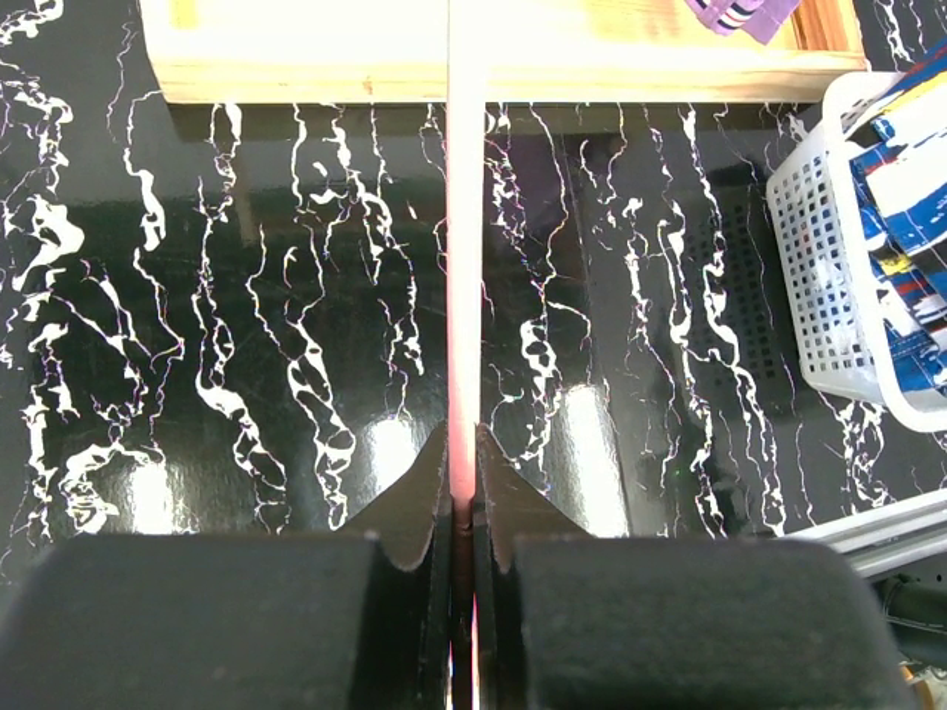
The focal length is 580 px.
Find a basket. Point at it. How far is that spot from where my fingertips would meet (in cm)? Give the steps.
Where the fingertips would meet: at (468, 435), depth ~ 14.9 cm
Basket: at (810, 193), depth ~ 45.5 cm
Ahead = object depth - fingertip depth = 45.5 - 14.9 = 30.6 cm
Right of the fingertips ~ 26.8 cm
Down from the fingertips ~ -15.3 cm
Straight-line distance = sqrt(ahead**2 + right**2 + down**2) = sqrt(30.6**2 + 26.8**2 + (-15.3)**2) = 43.5 cm
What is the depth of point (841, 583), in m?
0.033
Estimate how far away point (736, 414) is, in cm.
47.4
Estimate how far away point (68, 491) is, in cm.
32.8
